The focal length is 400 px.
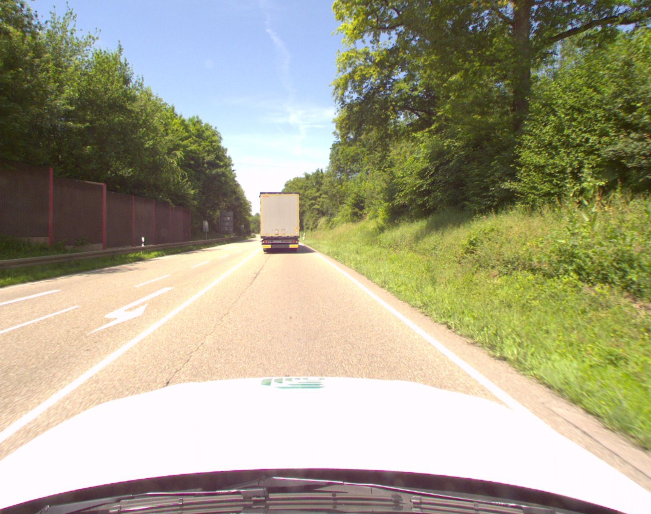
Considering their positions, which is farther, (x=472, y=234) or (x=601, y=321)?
(x=472, y=234)

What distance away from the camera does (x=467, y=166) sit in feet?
55.7

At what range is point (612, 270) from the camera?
6.75 metres

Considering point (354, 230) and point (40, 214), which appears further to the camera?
point (354, 230)

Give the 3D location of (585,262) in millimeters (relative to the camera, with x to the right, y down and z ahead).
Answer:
(4357, 73, 7287)

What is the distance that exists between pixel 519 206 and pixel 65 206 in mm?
20663

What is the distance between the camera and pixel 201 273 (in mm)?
14013

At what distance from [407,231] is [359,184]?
832 inches

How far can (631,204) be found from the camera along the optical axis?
26.8 feet

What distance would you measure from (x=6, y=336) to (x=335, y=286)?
7.15 meters

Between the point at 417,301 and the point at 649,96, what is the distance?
6.38 m

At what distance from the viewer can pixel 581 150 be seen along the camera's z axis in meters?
10.4

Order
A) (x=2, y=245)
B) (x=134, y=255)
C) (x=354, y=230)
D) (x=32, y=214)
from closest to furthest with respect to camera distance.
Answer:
(x=2, y=245) < (x=32, y=214) < (x=134, y=255) < (x=354, y=230)

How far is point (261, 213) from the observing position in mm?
24785

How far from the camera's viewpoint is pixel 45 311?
300 inches

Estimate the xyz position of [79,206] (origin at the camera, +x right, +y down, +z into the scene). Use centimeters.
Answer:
(-1354, -271, 2043)

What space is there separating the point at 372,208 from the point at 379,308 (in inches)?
1081

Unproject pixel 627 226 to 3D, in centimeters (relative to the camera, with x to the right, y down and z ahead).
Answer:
(514, -55, 741)

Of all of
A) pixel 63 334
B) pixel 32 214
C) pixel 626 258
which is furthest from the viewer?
pixel 32 214

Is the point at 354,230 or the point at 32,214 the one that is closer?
the point at 32,214

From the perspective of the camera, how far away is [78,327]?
618cm

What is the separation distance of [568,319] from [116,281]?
11805 millimetres

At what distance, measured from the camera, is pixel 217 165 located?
178 ft
